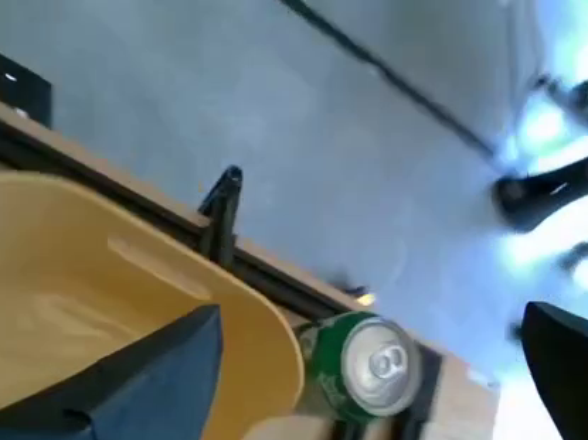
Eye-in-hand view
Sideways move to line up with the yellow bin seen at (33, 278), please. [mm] 189 to the left
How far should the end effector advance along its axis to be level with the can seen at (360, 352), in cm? 13.1
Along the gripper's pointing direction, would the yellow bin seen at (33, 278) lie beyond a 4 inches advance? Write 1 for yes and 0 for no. 1
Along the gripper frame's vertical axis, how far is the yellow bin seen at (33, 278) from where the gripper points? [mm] 53 down
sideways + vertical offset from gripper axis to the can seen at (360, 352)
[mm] 5 to the right and 89 down
